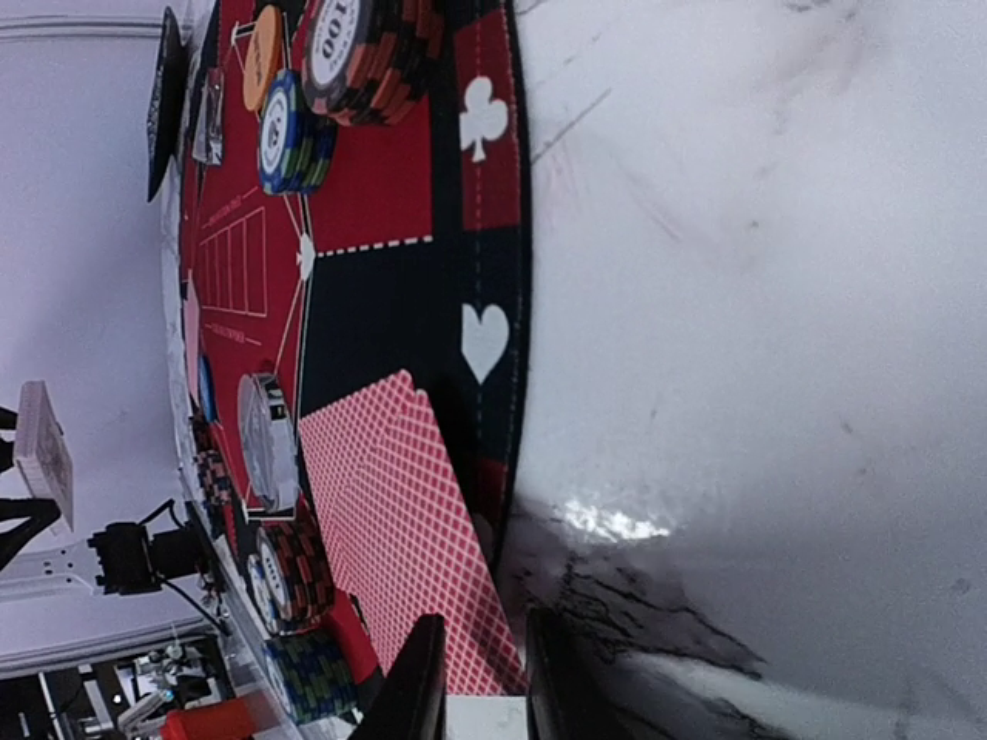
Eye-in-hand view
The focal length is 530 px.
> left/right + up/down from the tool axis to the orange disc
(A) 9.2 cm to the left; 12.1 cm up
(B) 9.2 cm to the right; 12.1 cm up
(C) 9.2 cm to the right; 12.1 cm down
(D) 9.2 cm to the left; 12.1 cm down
A
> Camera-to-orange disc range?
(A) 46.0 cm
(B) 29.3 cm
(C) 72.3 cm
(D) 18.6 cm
D
